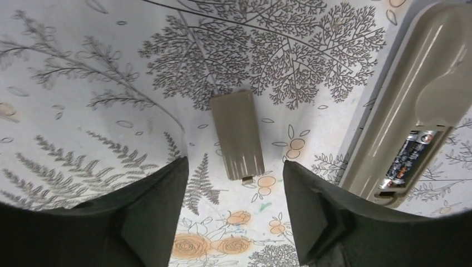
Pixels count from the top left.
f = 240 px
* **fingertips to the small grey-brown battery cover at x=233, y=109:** 3.7 cm
